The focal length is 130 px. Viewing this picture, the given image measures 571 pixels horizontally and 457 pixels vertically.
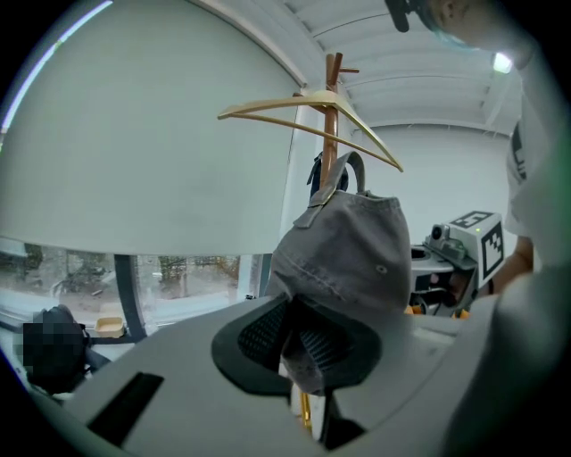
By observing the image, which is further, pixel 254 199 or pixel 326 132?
pixel 254 199

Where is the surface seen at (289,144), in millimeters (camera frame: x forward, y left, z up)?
(1012, -18, 689)

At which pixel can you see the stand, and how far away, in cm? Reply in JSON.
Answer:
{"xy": [332, 117], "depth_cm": 25.6}

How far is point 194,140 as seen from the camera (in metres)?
0.503

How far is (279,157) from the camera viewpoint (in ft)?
3.103

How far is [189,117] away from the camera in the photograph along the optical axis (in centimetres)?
45.1

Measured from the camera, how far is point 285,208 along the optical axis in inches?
40.71

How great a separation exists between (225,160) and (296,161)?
57.5 centimetres

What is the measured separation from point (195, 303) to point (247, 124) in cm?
135.5

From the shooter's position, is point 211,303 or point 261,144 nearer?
point 261,144

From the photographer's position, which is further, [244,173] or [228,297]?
[228,297]

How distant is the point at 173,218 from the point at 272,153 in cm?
74.1

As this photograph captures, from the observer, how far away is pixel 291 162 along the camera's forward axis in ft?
3.424

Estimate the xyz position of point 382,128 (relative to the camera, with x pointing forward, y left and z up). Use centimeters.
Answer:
(146.2, -138.9, 143.8)

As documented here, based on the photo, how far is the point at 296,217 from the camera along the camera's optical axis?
37.79 inches

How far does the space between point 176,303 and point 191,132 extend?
1.145 metres

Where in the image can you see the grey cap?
[352,250]

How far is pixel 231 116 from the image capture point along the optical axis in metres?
0.191

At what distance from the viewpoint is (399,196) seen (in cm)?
134.1
